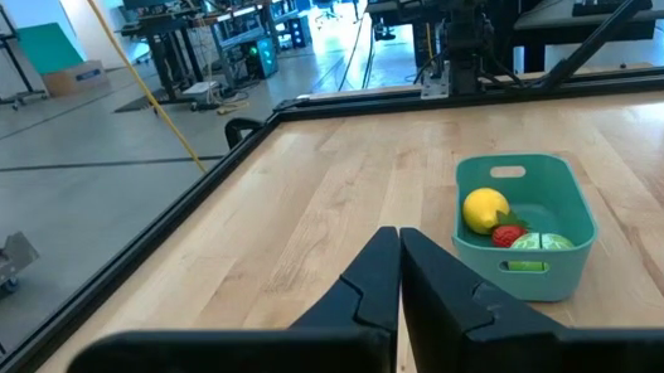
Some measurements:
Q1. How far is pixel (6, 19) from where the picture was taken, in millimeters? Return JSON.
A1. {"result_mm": 5022}

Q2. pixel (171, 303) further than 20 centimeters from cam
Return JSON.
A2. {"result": true}

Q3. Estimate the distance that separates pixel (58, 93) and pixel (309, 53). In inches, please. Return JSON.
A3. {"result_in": 130.3}

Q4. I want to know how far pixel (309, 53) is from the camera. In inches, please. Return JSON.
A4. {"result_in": 199.7}

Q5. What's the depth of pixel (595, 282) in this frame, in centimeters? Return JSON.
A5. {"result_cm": 30.5}

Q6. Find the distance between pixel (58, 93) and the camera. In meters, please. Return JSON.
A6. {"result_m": 5.499}

